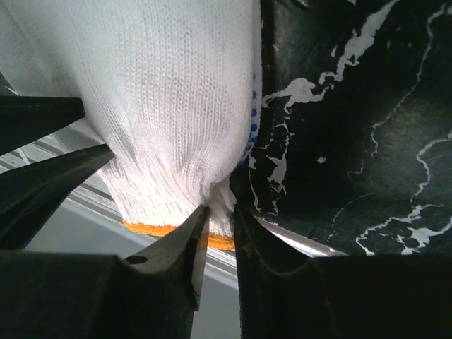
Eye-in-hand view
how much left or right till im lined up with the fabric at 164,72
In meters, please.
left 0.019 m
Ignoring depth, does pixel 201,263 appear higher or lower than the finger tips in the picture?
lower
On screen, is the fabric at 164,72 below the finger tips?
no
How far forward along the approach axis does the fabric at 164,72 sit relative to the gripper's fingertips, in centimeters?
0.5 cm
